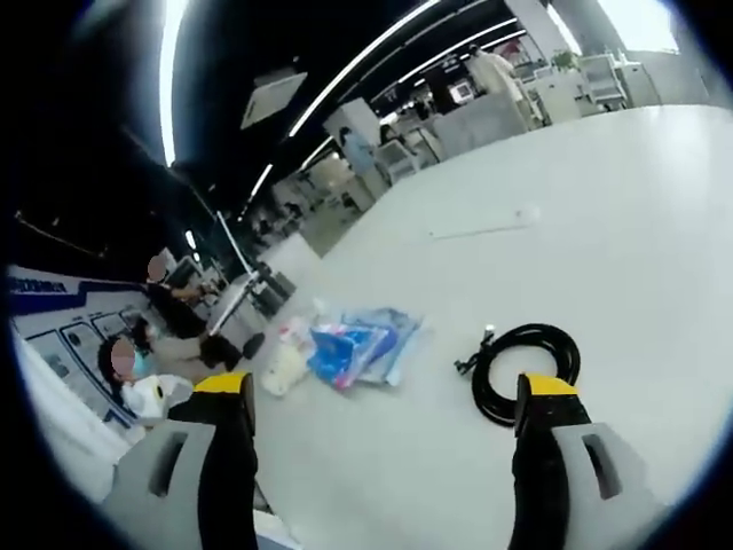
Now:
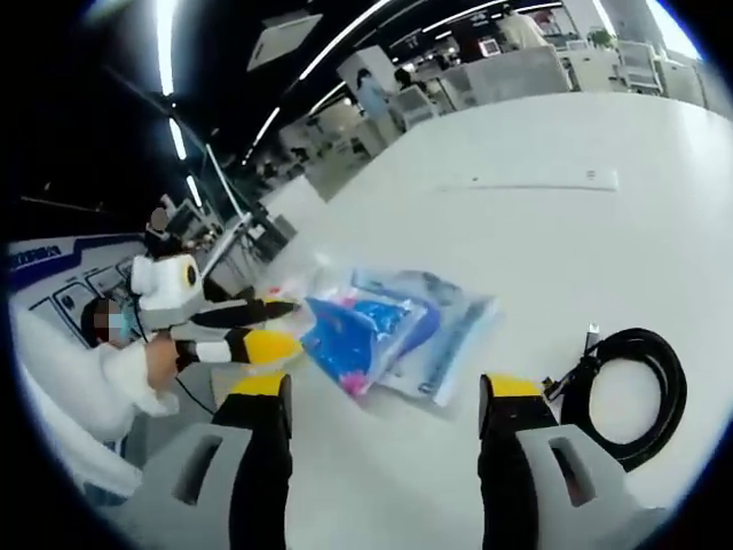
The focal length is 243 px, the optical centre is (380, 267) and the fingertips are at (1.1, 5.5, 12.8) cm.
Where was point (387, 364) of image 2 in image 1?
[362, 367]
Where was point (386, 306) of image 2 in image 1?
[363, 332]
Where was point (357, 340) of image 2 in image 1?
[344, 355]
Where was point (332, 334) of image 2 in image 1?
[328, 354]
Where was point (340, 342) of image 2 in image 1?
[333, 358]
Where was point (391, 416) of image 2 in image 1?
[362, 398]
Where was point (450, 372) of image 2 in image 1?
[396, 364]
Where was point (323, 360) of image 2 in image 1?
[321, 371]
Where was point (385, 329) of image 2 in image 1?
[359, 343]
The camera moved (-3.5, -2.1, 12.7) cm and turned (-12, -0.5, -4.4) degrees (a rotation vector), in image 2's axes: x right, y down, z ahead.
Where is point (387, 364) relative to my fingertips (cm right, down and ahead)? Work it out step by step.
In image 1: (362, 367)
Lens distortion: small
With the camera's turn undone = (362, 367) rotated by (12, 0.5, 4.4) degrees = (360, 310)
Parallax in y = 310 - 364 = -54 px
Pixels from centre = 310 - 267 = 43 px
Depth = (focal length * move down - pixels from centre * move ahead) / parallax = (243 * (-2.1) - 43 * 12.7) / (-54) = (-510.3 - 546.1) / (-54) = -1056.4 / (-54) = 19.6 cm
Right of the camera ≈ 0.6 cm
Down from the camera ≈ 8.3 cm
From the fingertips = (right, down, depth) - fingertips = (0.6, 8.3, 19.6) - (1.1, 5.5, 12.8) = (-0.5, 2.8, 6.8) cm
Would closing now pinch that exact spot? no
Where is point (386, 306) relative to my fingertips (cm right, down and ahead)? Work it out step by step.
In image 1: (363, 332)
Lens distortion: small
With the camera's turn undone = (363, 332) rotated by (12, 0.5, 4.4) degrees = (363, 278)
Parallax in y = 278 - 306 = -28 px
Pixels from centre = 278 - 267 = 11 px
Depth = (focal length * move down - pixels from centre * move ahead) / parallax = (243 * (-2.1) - 11 * 12.7) / (-28) = (-510.3 - 139.7) / (-28) = -650 / (-28) = 23.2 cm
Right of the camera = (x - centre x) * depth / focal length = (386 - 380) * 23.2 / 243 = 0.6 cm
Down from the camera = (y - centre y) * depth / focal length = (306 - 267) * 23.2 / 243 = 3.7 cm
From the fingertips = (right, down, depth) - fingertips = (0.6, 3.7, 23.2) - (1.1, 5.5, 12.8) = (-0.5, -1.8, 10.4) cm
Would closing now pinch that exact spot? no
